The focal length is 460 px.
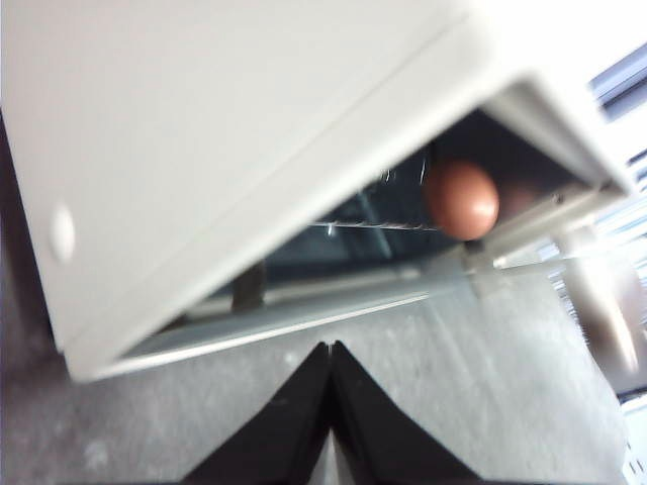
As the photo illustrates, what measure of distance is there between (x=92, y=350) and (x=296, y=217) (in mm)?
92

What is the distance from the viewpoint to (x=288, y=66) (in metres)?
0.098

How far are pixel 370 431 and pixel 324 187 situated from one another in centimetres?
4.8

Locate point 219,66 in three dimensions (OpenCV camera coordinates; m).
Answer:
(-0.027, -0.042, 0.110)

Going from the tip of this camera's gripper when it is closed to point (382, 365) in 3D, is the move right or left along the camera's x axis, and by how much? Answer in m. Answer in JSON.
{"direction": "right", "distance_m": 0.040}

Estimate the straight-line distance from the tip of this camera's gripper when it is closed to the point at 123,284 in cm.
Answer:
6.6

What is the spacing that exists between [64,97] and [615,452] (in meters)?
0.839

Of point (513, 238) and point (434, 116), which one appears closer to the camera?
point (434, 116)

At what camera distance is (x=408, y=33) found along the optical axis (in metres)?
0.083

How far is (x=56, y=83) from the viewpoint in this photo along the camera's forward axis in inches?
6.29

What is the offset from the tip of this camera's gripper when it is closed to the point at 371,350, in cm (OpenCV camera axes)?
(3.1, 5.5, 24.0)

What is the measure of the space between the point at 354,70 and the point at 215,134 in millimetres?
40

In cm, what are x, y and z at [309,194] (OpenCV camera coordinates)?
(-0.5, -1.0, 9.7)

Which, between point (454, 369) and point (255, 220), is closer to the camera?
point (255, 220)

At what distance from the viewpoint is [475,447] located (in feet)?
1.331

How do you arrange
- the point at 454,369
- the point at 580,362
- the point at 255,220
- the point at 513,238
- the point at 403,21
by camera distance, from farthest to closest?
1. the point at 580,362
2. the point at 454,369
3. the point at 513,238
4. the point at 255,220
5. the point at 403,21

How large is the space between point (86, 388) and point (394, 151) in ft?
0.586

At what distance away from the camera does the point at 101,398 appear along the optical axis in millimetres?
200

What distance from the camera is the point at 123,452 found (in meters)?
0.196

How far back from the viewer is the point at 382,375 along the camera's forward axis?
357 mm

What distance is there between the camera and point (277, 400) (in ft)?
0.297

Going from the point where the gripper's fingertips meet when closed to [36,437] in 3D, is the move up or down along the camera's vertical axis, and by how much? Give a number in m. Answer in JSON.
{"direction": "down", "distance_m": 0.045}

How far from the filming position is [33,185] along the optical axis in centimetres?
17.0

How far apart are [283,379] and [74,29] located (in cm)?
20.9

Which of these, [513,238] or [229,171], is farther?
[513,238]

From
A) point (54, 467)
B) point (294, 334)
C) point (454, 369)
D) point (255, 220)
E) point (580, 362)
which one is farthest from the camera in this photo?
point (580, 362)

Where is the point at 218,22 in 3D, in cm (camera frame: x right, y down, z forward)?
(-2.7, -5.3, 11.0)
